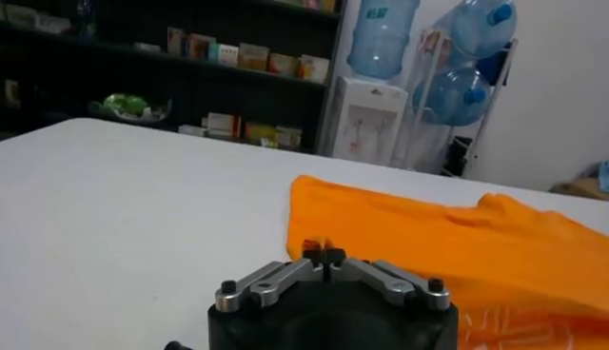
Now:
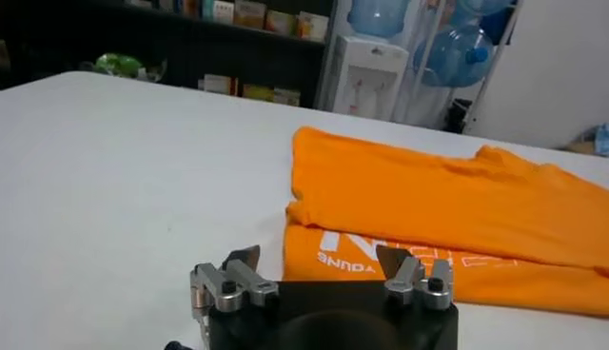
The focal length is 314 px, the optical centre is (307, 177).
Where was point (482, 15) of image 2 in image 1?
[477, 59]
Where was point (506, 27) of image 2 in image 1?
[502, 69]
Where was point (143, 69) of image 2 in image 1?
[148, 109]
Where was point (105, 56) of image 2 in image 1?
[112, 96]
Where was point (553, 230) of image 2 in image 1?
[564, 291]
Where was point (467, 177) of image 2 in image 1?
[470, 228]
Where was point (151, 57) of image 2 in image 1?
[157, 97]
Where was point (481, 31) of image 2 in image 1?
[477, 73]
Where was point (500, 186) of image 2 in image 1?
[505, 239]
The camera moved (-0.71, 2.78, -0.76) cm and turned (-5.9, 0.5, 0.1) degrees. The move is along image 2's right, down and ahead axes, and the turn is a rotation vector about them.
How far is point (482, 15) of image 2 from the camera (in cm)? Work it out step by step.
In image 1: (477, 59)
Lens distortion: small
Corrected for the turn = (477, 59) rotated by (5.9, -0.5, -0.1) degrees = (481, 21)
Disparity in y = 21 − 15 = 6 px, too small to triangulate
Estimated depth ≈ 138.6 cm
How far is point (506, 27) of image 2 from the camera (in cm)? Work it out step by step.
In image 1: (502, 69)
Lens distortion: small
Corrected for the turn = (502, 69) rotated by (5.9, -0.5, -0.1) degrees = (506, 32)
Disparity in y = 32 − 27 = 5 px, too small to triangulate
Estimated depth ≈ 139.6 cm
